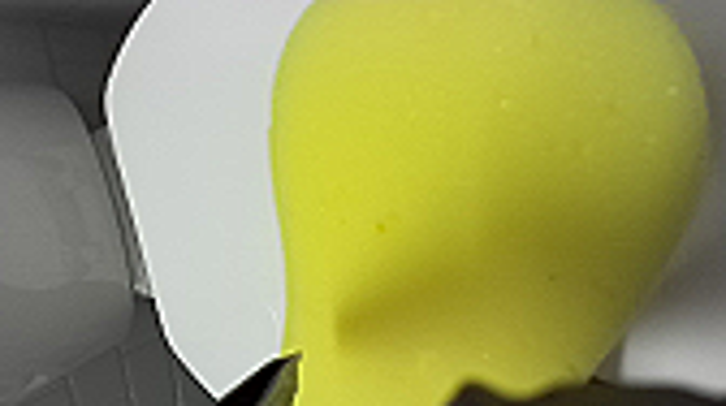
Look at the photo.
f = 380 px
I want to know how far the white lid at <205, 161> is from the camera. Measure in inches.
10.6
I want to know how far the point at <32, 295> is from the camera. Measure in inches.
15.3
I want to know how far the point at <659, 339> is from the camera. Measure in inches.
5.1
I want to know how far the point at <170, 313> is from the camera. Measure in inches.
14.3
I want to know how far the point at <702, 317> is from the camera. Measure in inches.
4.8
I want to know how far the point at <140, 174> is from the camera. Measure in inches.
13.1
